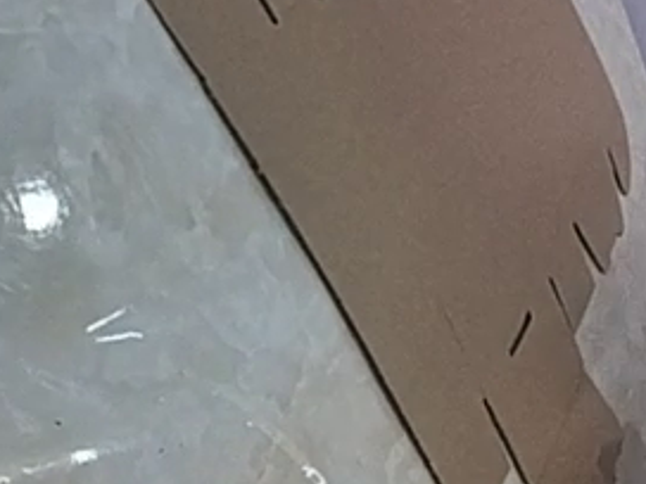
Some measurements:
pixel (594, 352) camera range: 44.8 cm
camera depth of pixel (188, 478): 23.1 cm
pixel (3, 51) range from camera: 21.3 cm
